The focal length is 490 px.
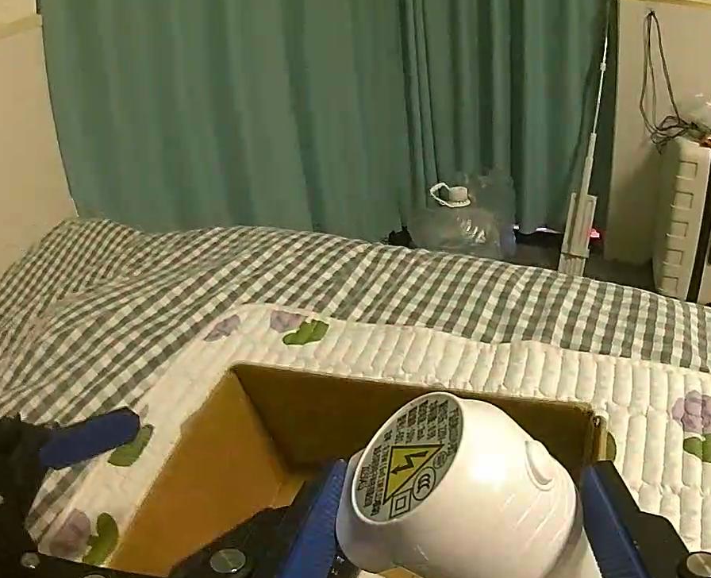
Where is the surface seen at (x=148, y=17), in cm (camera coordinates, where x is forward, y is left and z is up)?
(99.2, 53.9, 65.9)

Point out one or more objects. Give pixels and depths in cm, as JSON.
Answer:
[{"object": "box", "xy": [184, 482], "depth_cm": 25.5}]

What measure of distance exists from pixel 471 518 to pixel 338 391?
0.600 feet

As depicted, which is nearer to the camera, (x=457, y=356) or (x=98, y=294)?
(x=457, y=356)

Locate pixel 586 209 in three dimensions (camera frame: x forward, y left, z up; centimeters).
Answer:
(179.4, -90.7, 33.9)

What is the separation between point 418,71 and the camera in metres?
2.007

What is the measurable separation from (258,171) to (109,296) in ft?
3.204

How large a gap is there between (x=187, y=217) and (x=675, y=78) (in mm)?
1748

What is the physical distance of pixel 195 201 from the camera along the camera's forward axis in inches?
50.72

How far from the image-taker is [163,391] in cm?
40.8

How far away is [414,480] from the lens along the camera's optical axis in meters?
0.097

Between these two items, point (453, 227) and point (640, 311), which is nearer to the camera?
point (640, 311)

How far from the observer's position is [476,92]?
197.8cm

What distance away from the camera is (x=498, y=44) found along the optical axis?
71.41 inches

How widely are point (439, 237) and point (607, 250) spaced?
2.896 ft

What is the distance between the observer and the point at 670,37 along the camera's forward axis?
1.394m

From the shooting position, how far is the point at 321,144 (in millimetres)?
1647

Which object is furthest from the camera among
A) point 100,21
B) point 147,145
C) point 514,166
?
point 514,166
